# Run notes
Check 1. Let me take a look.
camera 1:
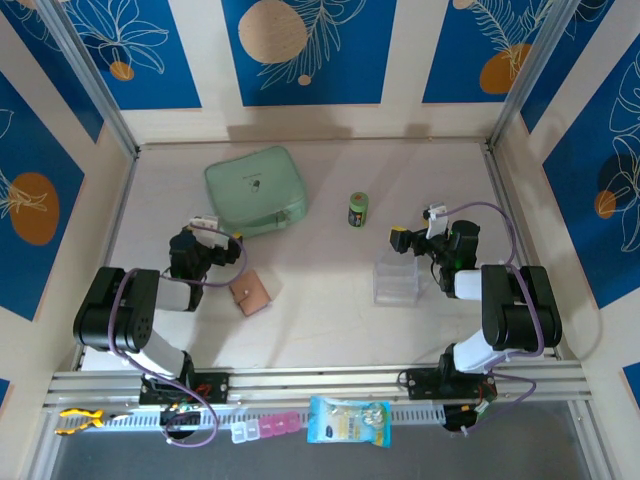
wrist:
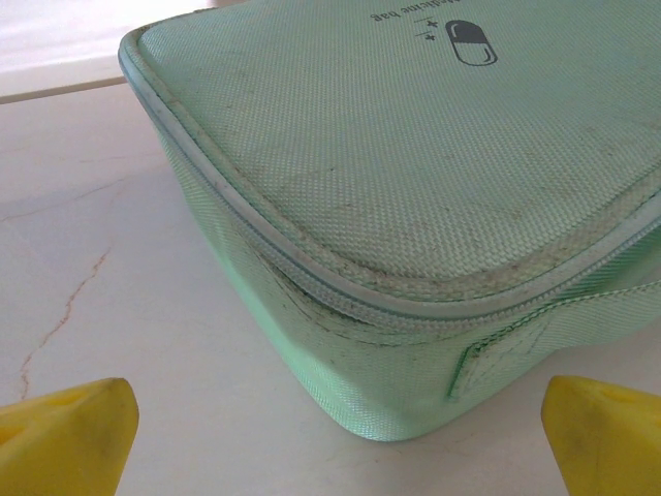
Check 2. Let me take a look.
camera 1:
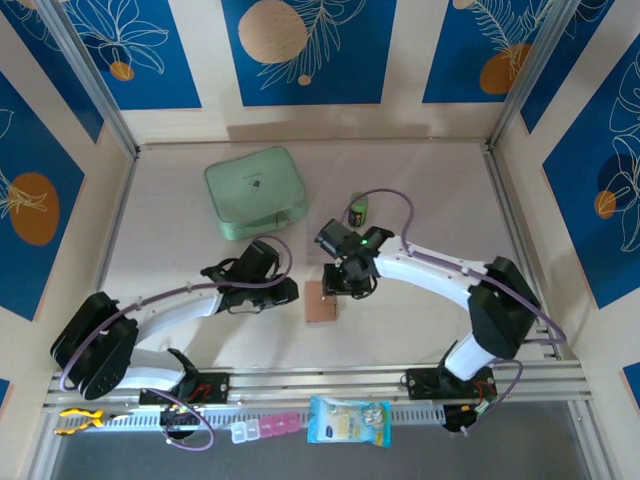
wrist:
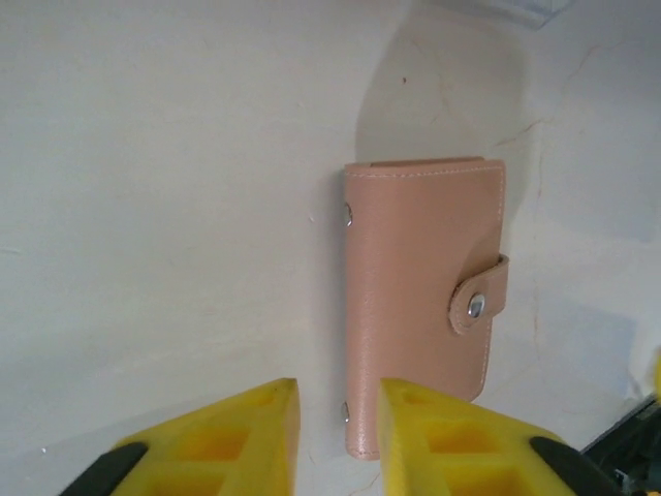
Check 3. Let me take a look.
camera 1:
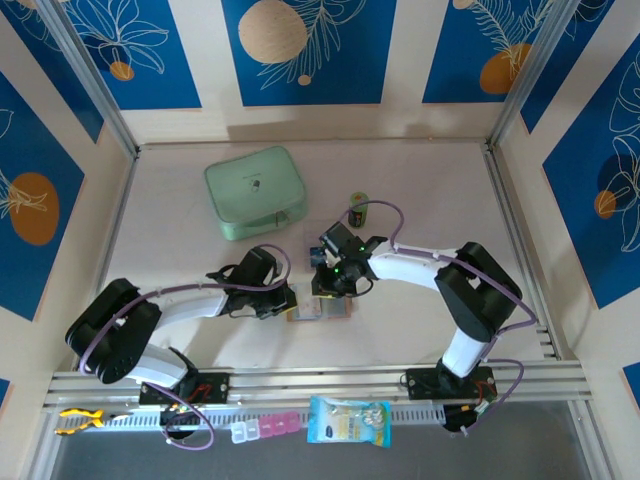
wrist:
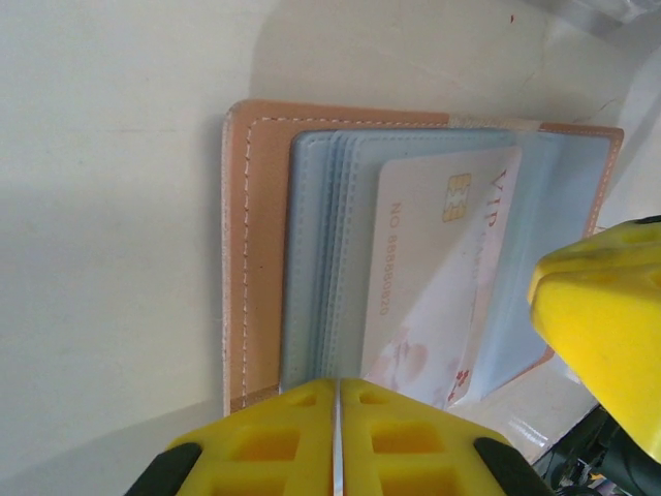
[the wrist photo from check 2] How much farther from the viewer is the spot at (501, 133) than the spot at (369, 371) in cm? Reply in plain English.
From the camera, the spot at (501, 133) is more distant than the spot at (369, 371) by 4.1 centimetres.
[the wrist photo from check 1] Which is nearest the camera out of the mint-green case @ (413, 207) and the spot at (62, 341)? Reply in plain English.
Measured from the camera, the closer of the mint-green case @ (413, 207) and the spot at (62, 341) is the mint-green case @ (413, 207).
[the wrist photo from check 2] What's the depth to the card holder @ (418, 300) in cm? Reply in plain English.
The card holder @ (418, 300) has a depth from the camera of 14.0 centimetres.
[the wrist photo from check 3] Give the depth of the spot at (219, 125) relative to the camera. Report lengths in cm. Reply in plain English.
Measured from the camera, the spot at (219, 125) is 6.9 centimetres away.
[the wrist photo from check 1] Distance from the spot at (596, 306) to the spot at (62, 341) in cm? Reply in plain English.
The estimated distance from the spot at (596, 306) to the spot at (62, 341) is 21.3 centimetres.
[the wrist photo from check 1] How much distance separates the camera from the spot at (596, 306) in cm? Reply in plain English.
The distance between the camera and the spot at (596, 306) comes out to 11.3 centimetres.
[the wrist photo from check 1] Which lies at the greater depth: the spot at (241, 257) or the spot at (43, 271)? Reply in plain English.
Comparing how far the spot at (241, 257) and the spot at (43, 271) are from the camera, the farther is the spot at (43, 271).
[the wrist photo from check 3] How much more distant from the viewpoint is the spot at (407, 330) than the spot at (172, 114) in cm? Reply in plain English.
How much farther the spot at (407, 330) is than the spot at (172, 114) from the camera: 4.0 centimetres.
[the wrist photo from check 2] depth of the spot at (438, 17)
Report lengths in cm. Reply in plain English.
The distance between the lens and the spot at (438, 17) is 14.7 centimetres.
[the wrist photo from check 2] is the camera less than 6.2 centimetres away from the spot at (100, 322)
no
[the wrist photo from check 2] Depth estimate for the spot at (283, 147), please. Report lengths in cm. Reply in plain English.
As far as I can tell, the spot at (283, 147) is 12.4 centimetres from the camera.
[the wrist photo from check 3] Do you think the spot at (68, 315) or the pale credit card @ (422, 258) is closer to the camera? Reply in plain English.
Between the spot at (68, 315) and the pale credit card @ (422, 258), the one that comes first in depth is the spot at (68, 315).
